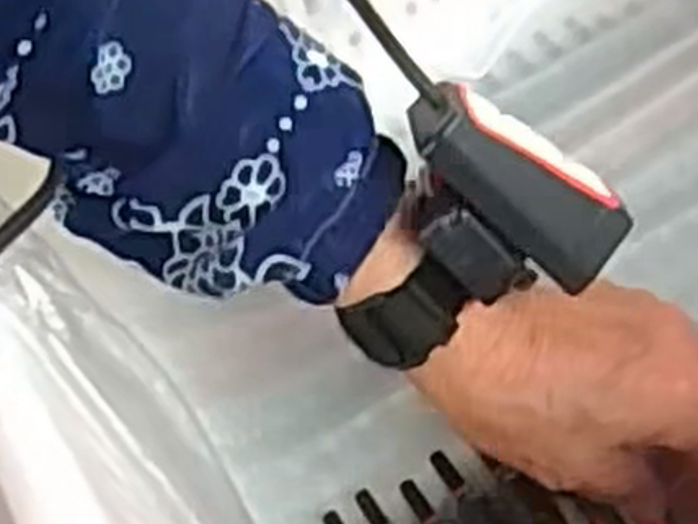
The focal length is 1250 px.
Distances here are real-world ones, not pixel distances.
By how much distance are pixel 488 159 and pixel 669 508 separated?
0.170m

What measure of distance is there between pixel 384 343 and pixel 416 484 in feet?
0.348

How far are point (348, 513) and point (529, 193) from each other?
0.550 feet

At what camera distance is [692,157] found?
1.654ft

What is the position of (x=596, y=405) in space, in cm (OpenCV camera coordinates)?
(7.6, 4.4, 38.3)

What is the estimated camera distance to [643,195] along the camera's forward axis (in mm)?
505

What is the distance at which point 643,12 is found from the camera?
0.560 m

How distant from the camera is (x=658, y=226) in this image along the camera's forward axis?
0.497 m

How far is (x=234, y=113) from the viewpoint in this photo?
34.3 centimetres

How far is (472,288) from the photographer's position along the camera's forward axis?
0.366m

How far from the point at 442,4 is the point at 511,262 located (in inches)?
8.10

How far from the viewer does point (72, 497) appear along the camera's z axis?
0.271m

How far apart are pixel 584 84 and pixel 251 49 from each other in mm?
238

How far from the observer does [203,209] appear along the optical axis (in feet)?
1.181

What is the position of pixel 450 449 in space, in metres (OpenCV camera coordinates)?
(0.039, 0.070, 0.477)

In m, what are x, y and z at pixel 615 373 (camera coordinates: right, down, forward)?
(0.082, 0.035, 0.384)

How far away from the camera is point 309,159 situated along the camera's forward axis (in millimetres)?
351
